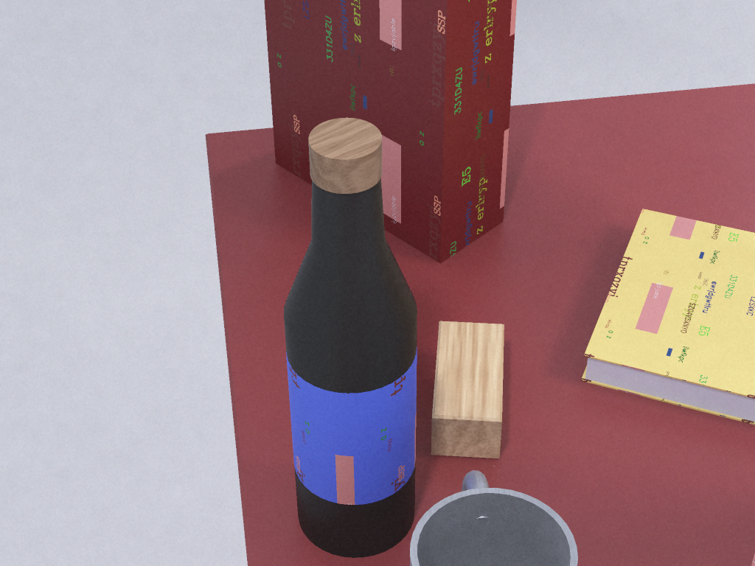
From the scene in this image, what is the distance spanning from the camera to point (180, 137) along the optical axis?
235.9 cm

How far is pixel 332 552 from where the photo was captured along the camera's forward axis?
69.4 centimetres

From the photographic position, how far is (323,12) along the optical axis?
83.1 cm

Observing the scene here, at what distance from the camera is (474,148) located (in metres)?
0.834

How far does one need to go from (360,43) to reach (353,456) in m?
0.281

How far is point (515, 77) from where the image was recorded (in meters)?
2.493

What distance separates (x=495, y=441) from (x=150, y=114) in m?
1.781

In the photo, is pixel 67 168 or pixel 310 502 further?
pixel 67 168

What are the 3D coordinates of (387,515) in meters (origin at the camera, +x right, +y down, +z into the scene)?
(0.005, 0.113, 0.680)

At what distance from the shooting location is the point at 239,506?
1.739 m

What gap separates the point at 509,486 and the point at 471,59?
0.792 feet

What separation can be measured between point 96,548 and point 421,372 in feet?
3.300

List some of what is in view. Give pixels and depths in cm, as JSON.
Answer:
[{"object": "block", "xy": [468, 390], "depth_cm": 73.9}]

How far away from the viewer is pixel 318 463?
2.151 ft

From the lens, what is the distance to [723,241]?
850 millimetres

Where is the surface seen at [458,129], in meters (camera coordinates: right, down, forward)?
(0.047, -0.090, 0.813)

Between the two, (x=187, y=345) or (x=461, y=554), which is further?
(x=187, y=345)

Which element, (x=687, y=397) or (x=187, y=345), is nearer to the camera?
(x=687, y=397)
